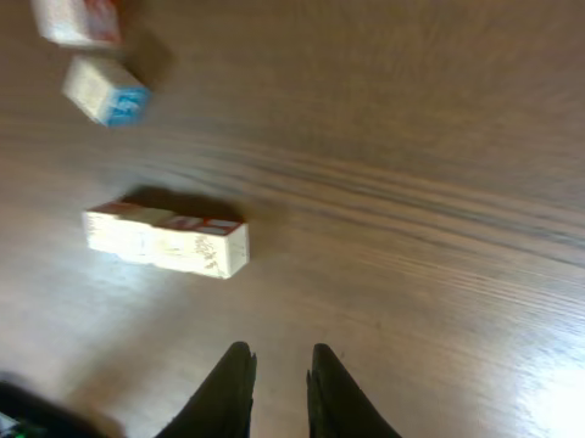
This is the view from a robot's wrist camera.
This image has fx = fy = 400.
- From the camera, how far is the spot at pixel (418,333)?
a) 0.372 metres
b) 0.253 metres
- b
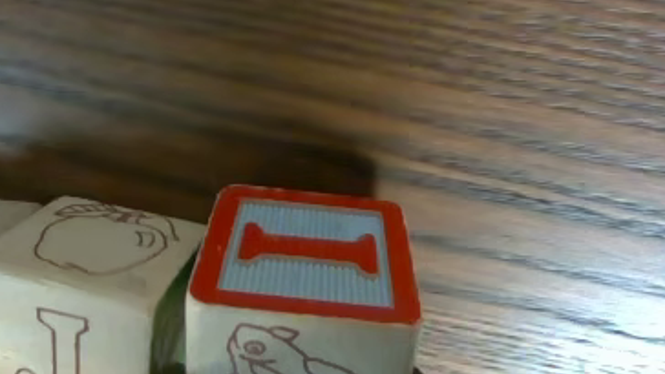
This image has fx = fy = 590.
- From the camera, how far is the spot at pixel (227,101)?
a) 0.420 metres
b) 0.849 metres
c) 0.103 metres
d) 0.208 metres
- c
